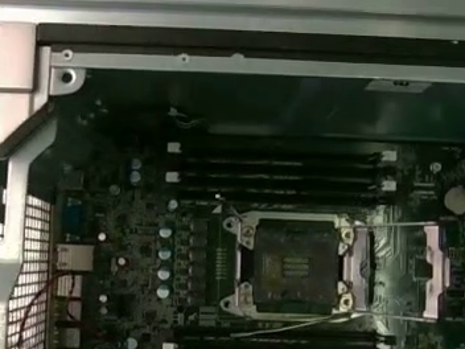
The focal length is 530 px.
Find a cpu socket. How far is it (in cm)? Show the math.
Location: (301, 262)
Opposite edges: (235, 264), (367, 268)
Apparent size = √((367 - 235)² + (268 - 264)²) = 132 px
Real size ≈ 9.3 cm
Depth = focal length · real size / apparent size = 530 · 9.3 / 132 = 37.3 cm
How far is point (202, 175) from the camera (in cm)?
36.9
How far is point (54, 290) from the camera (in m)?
0.339
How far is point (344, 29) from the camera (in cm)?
39.6
